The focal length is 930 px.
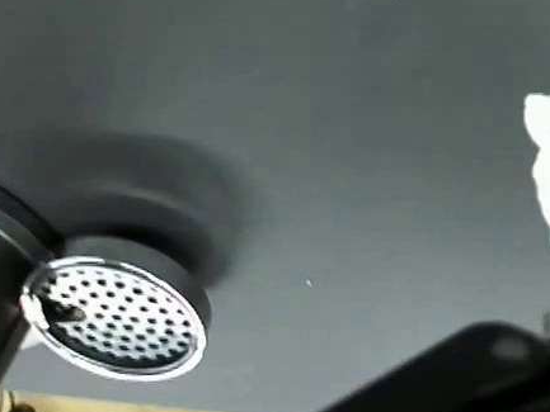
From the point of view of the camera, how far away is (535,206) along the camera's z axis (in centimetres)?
43.6

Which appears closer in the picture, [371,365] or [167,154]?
[167,154]

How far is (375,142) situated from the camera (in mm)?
431

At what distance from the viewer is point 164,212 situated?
49.0cm

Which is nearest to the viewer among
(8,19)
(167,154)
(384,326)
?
(8,19)

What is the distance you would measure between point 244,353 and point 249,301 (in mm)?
45

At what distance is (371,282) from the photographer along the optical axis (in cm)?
49.4

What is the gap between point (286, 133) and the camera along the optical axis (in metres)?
0.44

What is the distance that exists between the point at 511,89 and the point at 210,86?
13.4 centimetres

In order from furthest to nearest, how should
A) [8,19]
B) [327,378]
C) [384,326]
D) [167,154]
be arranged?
[327,378] → [384,326] → [167,154] → [8,19]

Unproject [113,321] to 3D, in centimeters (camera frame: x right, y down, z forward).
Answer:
(-7.9, 5.9, 50.5)

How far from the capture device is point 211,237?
496 mm

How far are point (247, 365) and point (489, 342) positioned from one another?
17.84 inches

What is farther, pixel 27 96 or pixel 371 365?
pixel 371 365

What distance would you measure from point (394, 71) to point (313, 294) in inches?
6.05

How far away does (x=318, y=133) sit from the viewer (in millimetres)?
435

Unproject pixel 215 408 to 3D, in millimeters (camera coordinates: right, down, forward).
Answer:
(-34, 125, 597)

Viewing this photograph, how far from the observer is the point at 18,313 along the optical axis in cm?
50.8

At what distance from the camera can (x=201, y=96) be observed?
435 mm

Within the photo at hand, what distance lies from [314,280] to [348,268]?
0.071 ft

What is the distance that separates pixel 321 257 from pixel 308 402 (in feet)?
0.41

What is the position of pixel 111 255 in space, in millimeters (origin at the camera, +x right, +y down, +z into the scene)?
(-76, 24, 481)
